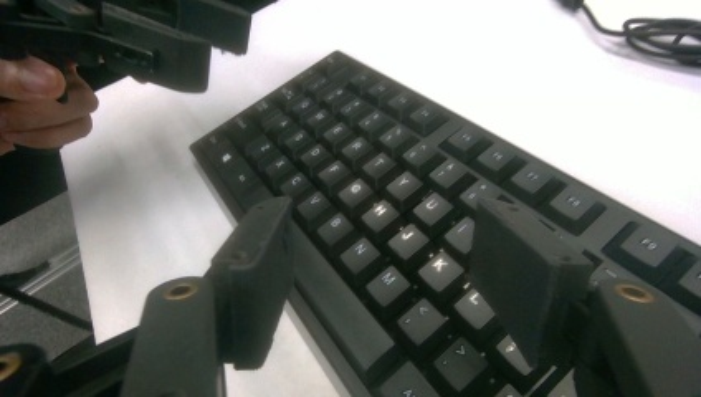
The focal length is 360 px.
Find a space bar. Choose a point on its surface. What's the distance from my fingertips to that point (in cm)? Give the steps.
Where the fingertips would meet: pixel (378, 219), depth: about 11.2 cm
Space bar: pixel (364, 341), depth: about 13.2 cm
Ahead = object depth - fingertip depth = 13.2 - 11.2 = 2.0 cm
Right of the fingertips: about -0.3 cm
Down from the fingertips: about 4.6 cm
Total distance = sqrt(ahead^2 + right^2 + down^2) = sqrt(2.0^2 + (-0.3)^2 + 4.6^2) = 5.0 cm
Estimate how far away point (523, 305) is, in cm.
7.6
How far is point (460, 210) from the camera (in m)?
0.16
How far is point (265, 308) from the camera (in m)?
0.07
